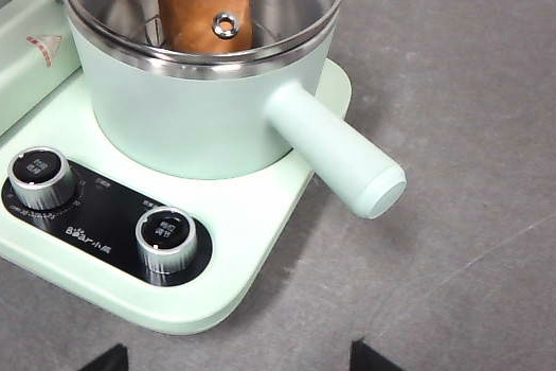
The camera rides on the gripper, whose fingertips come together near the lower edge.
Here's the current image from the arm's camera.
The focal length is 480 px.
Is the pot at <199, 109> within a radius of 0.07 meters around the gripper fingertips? Nope.
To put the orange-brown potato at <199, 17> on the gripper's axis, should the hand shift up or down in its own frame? Move up.
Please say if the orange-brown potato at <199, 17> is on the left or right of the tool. It's left for the orange-brown potato at <199, 17>.
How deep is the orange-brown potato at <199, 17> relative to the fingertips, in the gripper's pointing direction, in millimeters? 201 millimeters ahead.
